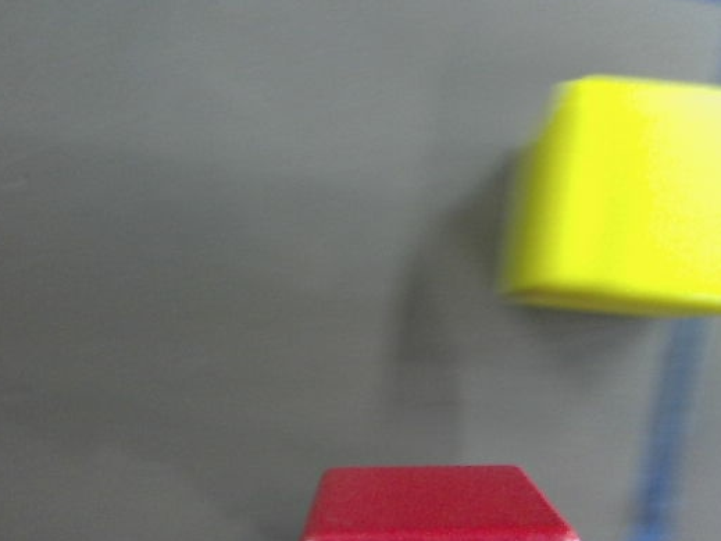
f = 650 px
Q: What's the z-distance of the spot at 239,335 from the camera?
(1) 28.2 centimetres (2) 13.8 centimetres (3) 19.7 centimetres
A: (3) 19.7 centimetres
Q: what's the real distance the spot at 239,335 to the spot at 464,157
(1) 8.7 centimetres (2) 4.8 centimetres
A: (1) 8.7 centimetres
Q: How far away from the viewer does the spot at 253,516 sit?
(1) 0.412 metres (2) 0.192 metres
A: (2) 0.192 metres
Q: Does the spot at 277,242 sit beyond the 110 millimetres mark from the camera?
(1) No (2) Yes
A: (2) Yes
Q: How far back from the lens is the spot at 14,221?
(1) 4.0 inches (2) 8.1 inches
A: (2) 8.1 inches
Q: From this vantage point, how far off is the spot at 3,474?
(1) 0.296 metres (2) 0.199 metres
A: (2) 0.199 metres
